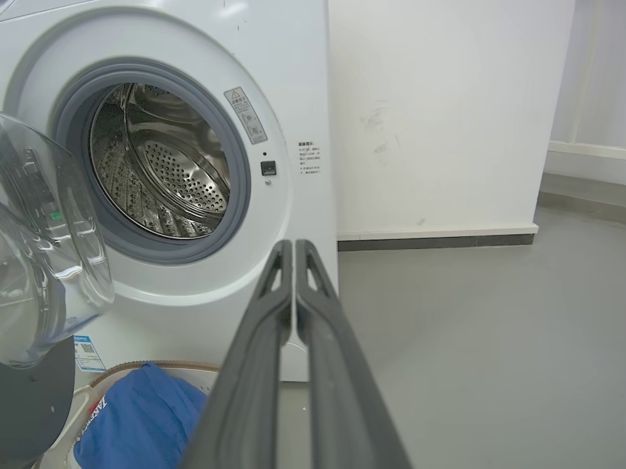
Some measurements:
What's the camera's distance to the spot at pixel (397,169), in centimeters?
105.9 centimeters

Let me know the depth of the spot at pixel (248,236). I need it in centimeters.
53.9 centimeters

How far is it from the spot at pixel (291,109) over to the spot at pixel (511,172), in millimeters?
902 millimeters

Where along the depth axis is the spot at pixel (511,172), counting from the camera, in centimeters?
105.0 centimeters

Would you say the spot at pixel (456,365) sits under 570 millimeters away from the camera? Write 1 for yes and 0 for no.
0

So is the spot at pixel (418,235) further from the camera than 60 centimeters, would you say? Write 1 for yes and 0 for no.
1

